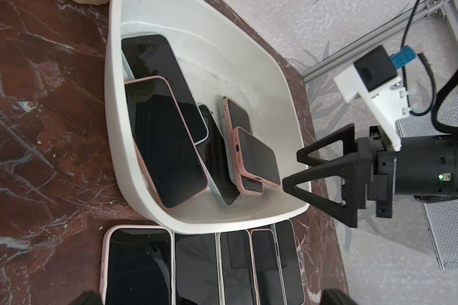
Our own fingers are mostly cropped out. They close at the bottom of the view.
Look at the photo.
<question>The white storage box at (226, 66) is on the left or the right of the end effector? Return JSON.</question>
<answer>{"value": "right"}</answer>
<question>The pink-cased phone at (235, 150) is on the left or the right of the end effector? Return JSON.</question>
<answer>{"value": "right"}</answer>
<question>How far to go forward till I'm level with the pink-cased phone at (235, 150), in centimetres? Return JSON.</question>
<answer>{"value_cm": 25.7}</answer>
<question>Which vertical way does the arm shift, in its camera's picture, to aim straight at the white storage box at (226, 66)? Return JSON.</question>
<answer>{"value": "up"}</answer>
